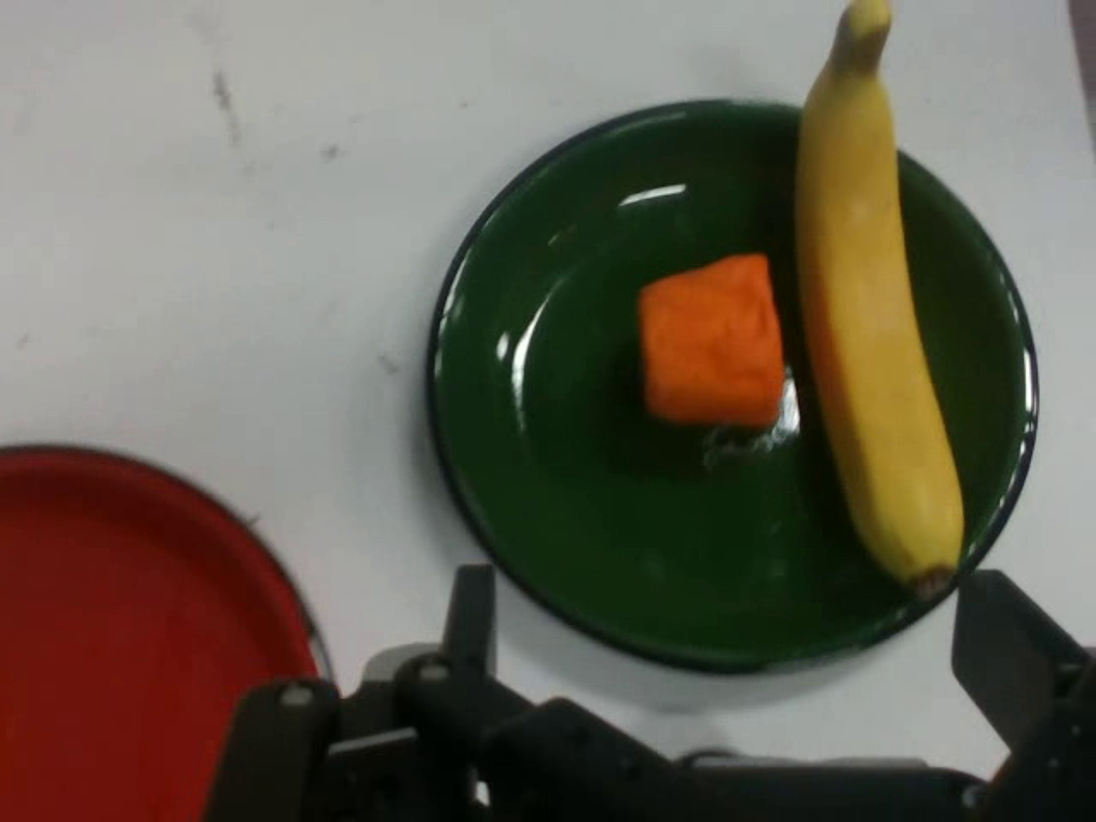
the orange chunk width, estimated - 48 mm
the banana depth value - 371 mm
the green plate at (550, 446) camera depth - 401 mm
